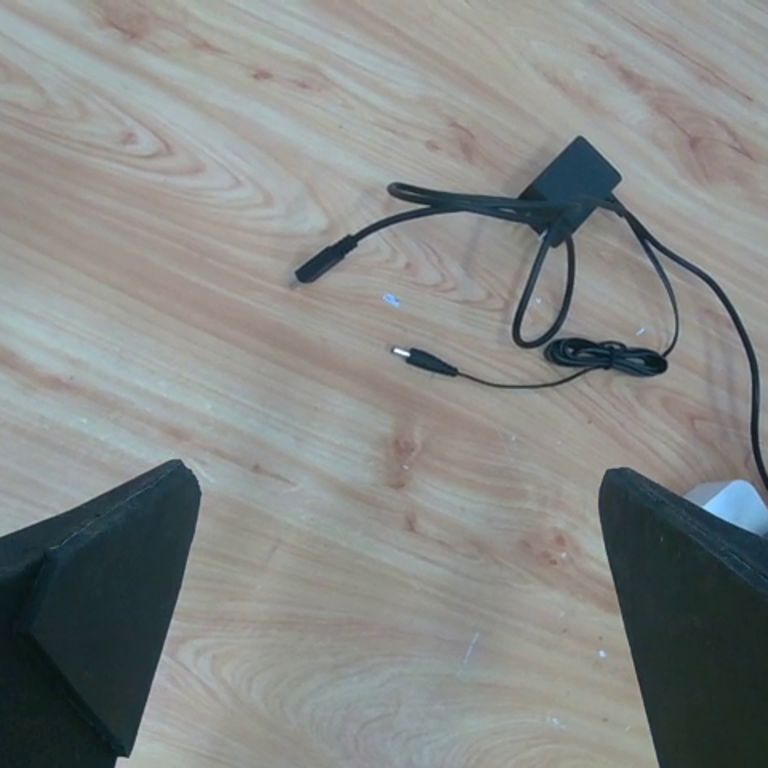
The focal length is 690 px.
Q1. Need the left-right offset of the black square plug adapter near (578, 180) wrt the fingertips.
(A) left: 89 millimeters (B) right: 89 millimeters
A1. (B) right: 89 millimeters

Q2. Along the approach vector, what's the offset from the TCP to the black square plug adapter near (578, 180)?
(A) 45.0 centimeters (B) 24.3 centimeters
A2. (B) 24.3 centimeters

